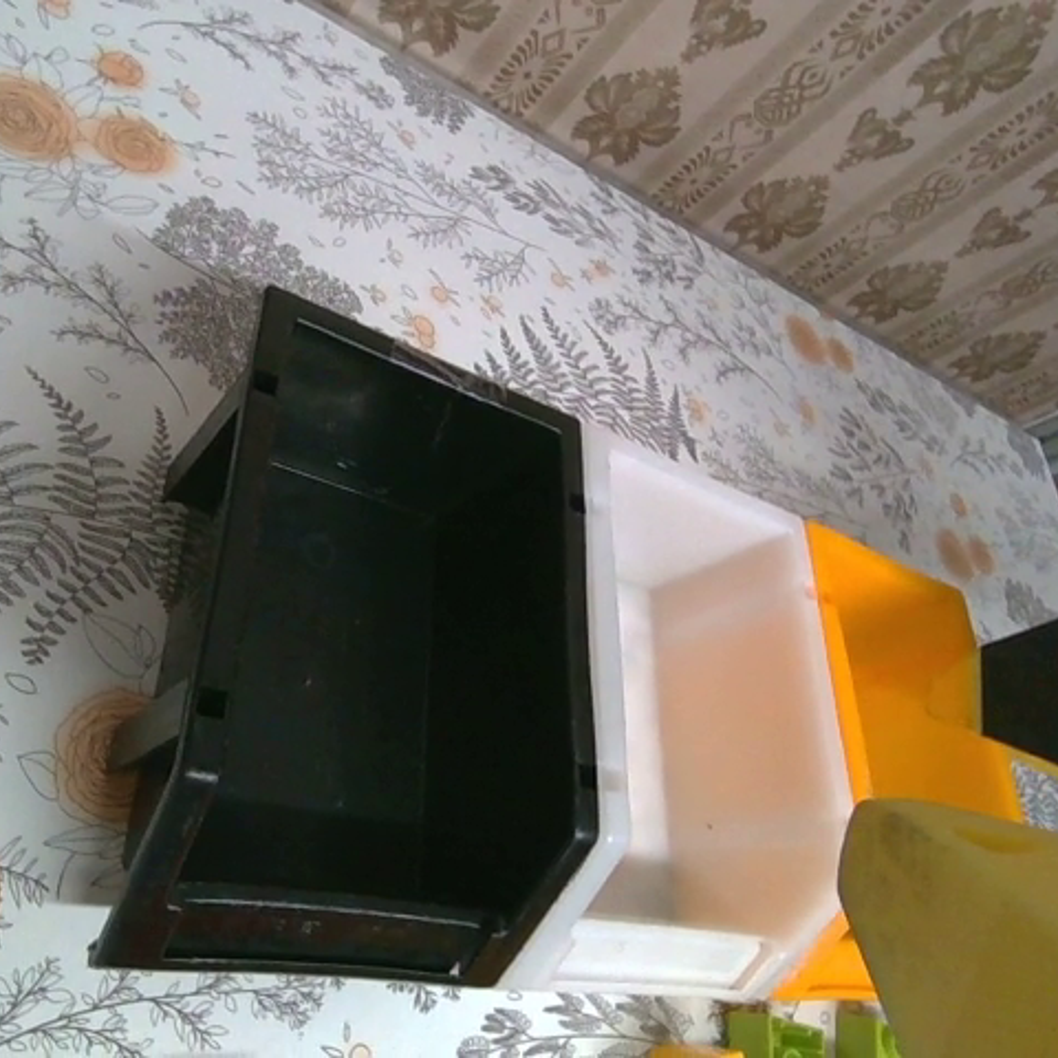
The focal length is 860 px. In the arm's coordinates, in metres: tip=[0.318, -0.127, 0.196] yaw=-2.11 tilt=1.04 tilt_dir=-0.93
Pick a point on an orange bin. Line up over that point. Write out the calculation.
Orange bin: pixel (902, 649)
Where the gripper would land: (56, 921)
Offset right in the picture ~ 0.363 m
Offset up in the picture ~ 0.124 m
Picture right, in the arm's axes = (cos(yaw), sin(yaw)) = (cos(-2.11), sin(-2.11)) = (-0.513, -0.858)
Picture up, in the arm's axes = (-sin(yaw), cos(yaw)) = (0.858, -0.513)
Move = offset right * picture right + offset up * picture up = 0.363 * (-0.513, -0.858) + 0.124 * (0.858, -0.513) = (-0.080, -0.375) m
New position = tip + move = (0.318, -0.127) + (-0.080, -0.375) = (0.238, -0.502) m
Distance to move = sqrt((-0.080)**2 + (-0.375)**2) = 0.383 m
Already lined up (within 0.02 m)? 0.383 >= 0.02, so no
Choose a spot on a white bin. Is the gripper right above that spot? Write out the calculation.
White bin: pixel (699, 893)
Where the gripper would land: (56, 921)
Offset right in the picture ~ 0.237 m
Offset up in the picture ~ 0.013 m
Picture right, in the arm's axes = (cos(yaw), sin(yaw)) = (cos(-2.11), sin(-2.11)) = (-0.513, -0.858)
Picture up, in the arm's axes = (-sin(yaw), cos(yaw)) = (0.858, -0.513)
Move = offset right * picture right + offset up * picture up = 0.237 * (-0.513, -0.858) + 0.013 * (0.858, -0.513) = (-0.110, -0.210) m
New position = tip + move = (0.318, -0.127) + (-0.110, -0.210) = (0.208, -0.337) m
Distance to move = sqrt((-0.110)**2 + (-0.210)**2) = 0.237 m
Lined up (within 0.02 m)? 0.237 >= 0.02, so no
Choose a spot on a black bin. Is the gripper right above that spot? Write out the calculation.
Black bin: pixel (366, 803)
Where the gripper would land: (56, 921)
Offset right in the picture ~ 0.093 m
Offset up in the picture ~ 0.038 m
Picture right, in the arm's axes = (cos(yaw), sin(yaw)) = (cos(-2.11), sin(-2.11)) = (-0.513, -0.858)
Picture up, in the arm's axes = (-sin(yaw), cos(yaw)) = (0.858, -0.513)
Move = offset right * picture right + offset up * picture up = 0.093 * (-0.513, -0.858) + 0.038 * (0.858, -0.513) = (-0.015, -0.099) m
New position = tip + move = (0.318, -0.127) + (-0.015, -0.099) = (0.303, -0.226) m
Distance to move = sqrt((-0.015)**2 + (-0.099)**2) = 0.100 m
Lined up (within 0.02 m)? 0.100 >= 0.02, so no
